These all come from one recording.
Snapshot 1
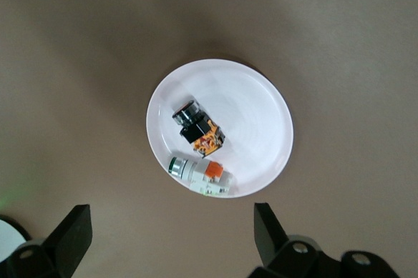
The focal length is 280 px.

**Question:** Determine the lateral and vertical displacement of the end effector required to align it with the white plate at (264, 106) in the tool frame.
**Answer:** 10.1 cm right, 4.1 cm up

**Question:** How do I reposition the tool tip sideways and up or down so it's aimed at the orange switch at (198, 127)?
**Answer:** 2.2 cm right, 1.5 cm up

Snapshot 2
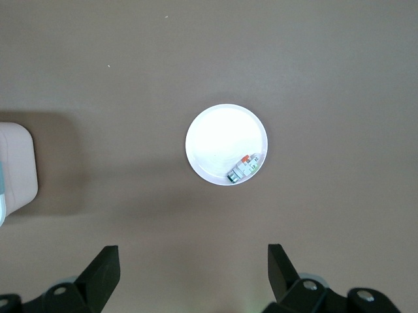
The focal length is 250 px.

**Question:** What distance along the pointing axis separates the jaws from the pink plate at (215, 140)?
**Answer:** around 42.8 cm

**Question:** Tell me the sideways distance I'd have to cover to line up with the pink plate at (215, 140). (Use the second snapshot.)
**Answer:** 2.7 cm right

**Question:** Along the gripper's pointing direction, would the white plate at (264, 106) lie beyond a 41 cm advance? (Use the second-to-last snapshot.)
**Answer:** no

